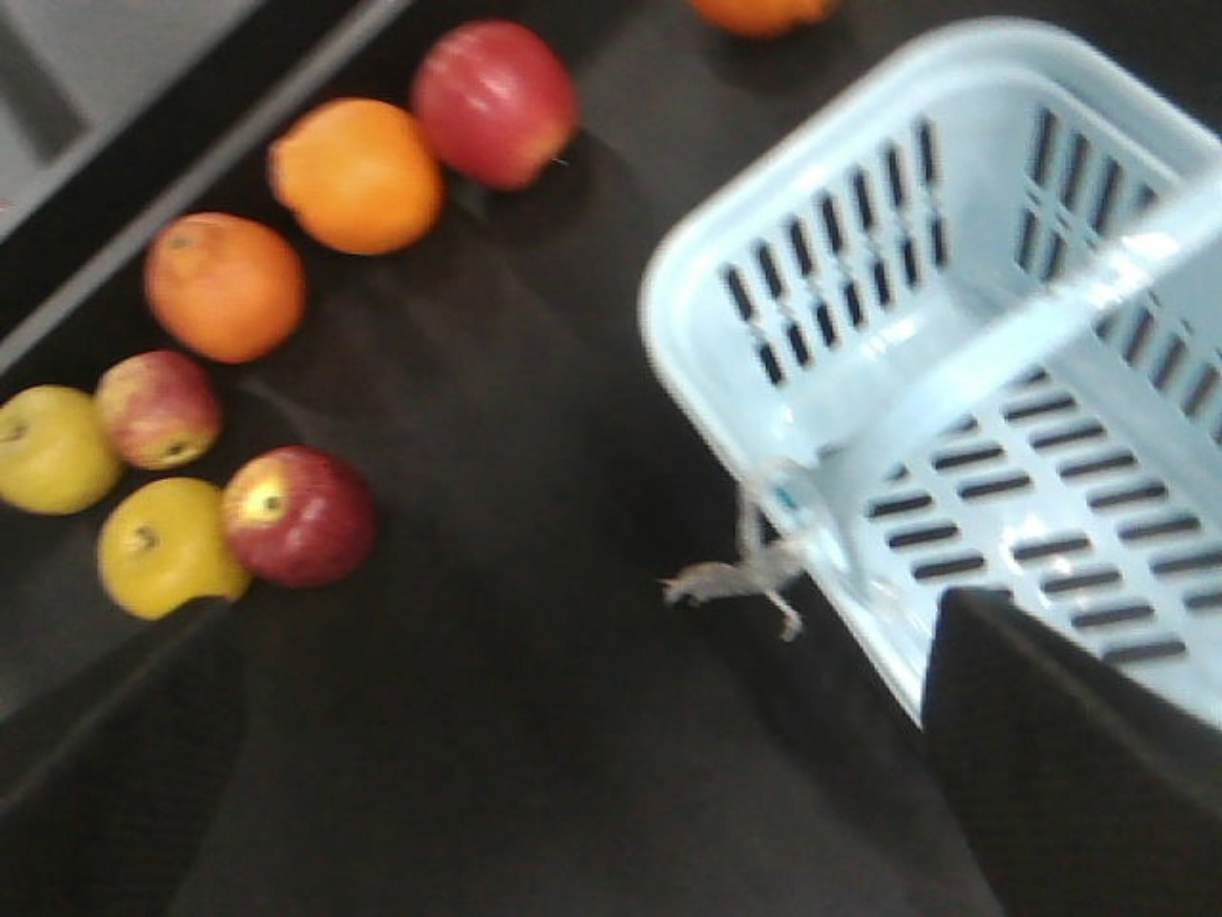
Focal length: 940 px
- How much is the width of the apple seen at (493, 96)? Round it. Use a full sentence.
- Measured across, the apple seen at (493, 96) comes to 9 cm.
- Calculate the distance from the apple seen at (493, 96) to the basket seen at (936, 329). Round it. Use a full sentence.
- In the real scene, the apple seen at (493, 96) and the basket seen at (936, 329) are separated by 27 cm, point to point.
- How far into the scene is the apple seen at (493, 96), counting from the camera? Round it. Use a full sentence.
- Along the camera's viewing axis, the apple seen at (493, 96) is 53 cm out.
